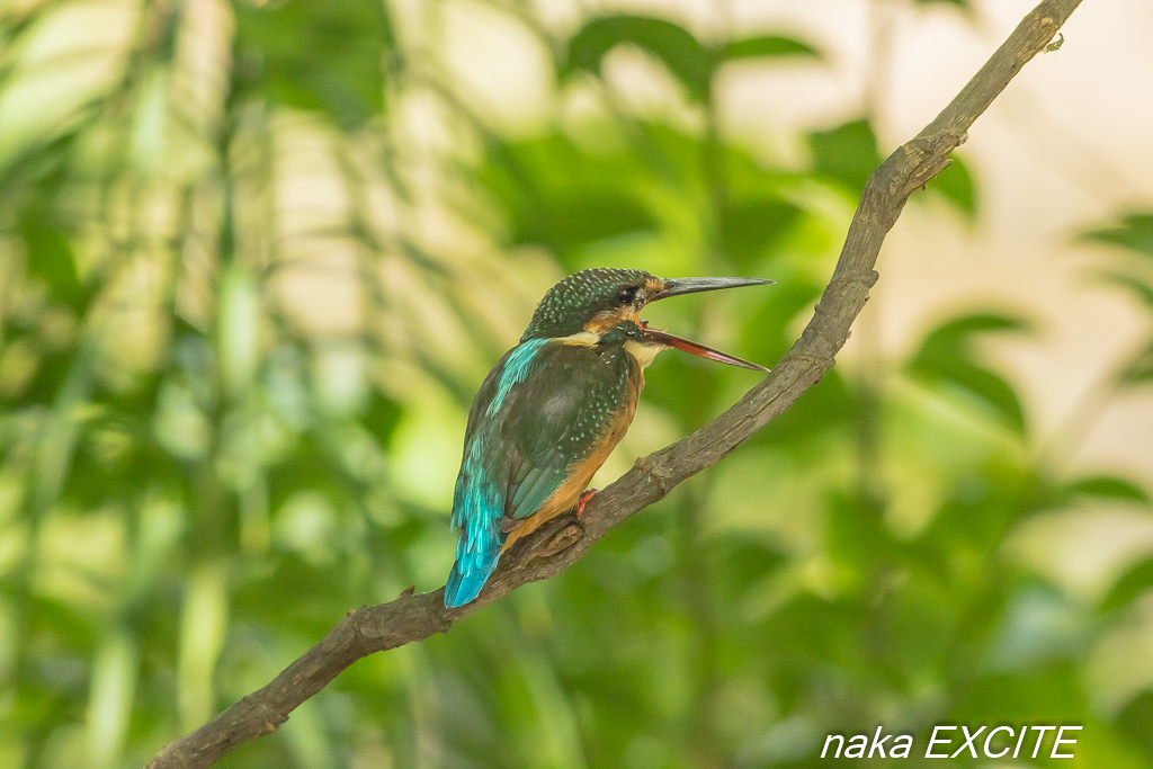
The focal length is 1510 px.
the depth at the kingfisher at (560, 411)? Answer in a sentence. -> Along the camera's viewing axis, the kingfisher at (560, 411) is 16.5 inches out.
